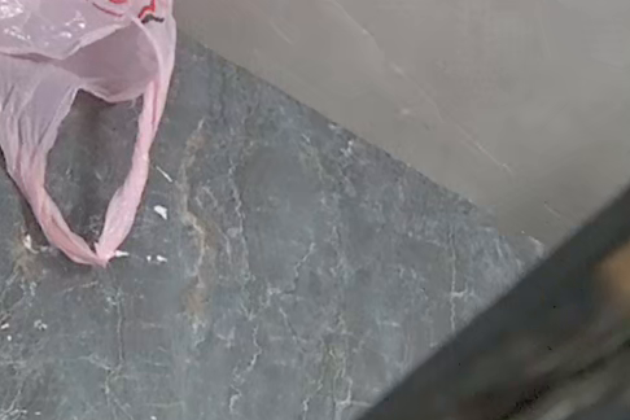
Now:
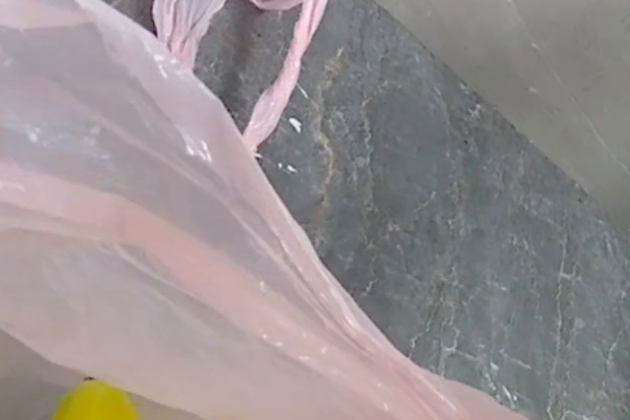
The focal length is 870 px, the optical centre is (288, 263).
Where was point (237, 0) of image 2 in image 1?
[85, 100]
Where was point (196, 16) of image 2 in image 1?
[41, 128]
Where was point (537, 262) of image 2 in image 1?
[426, 288]
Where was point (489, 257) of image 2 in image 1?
[376, 296]
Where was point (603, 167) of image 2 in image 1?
[487, 171]
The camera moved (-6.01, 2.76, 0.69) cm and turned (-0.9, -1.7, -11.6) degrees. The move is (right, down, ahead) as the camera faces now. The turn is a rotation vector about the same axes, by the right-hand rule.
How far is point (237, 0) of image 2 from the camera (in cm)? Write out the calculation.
Same point in image 1: (85, 100)
Lens distortion: small, but non-square pixels can throw off triangulation
Estimated depth ≈ 57.2 cm
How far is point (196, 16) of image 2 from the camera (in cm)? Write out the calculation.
Same point in image 1: (41, 128)
Lens distortion: small, but non-square pixels can throw off triangulation
Estimated depth ≈ 52.9 cm
